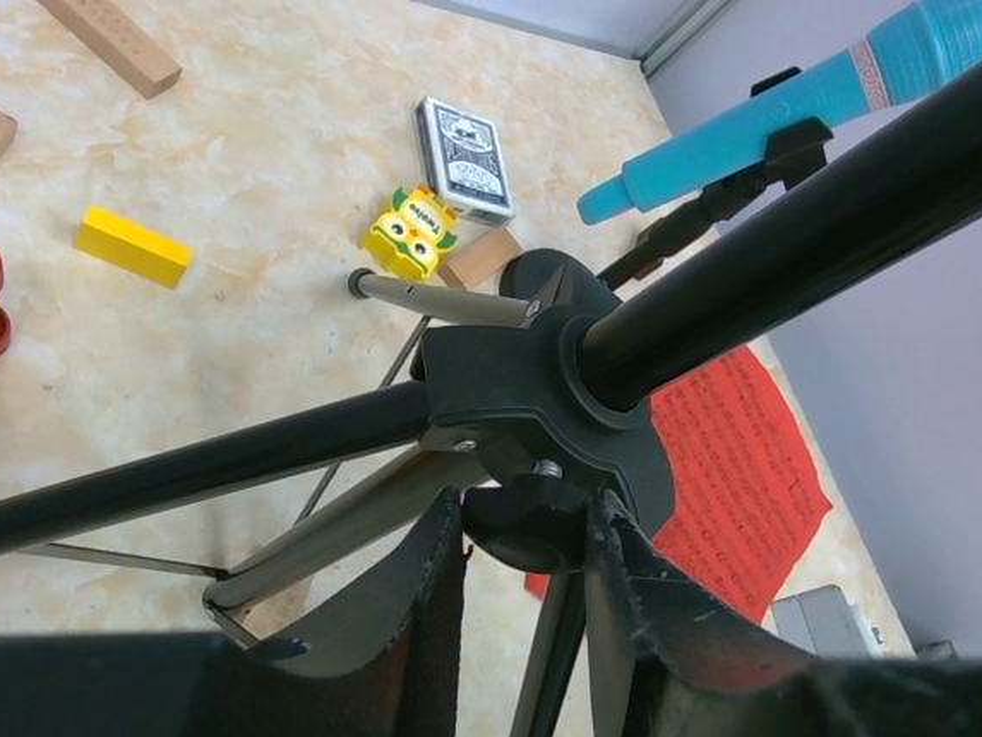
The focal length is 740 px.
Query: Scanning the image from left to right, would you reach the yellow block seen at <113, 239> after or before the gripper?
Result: Before
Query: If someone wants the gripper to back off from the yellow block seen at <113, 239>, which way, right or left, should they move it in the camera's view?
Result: Right
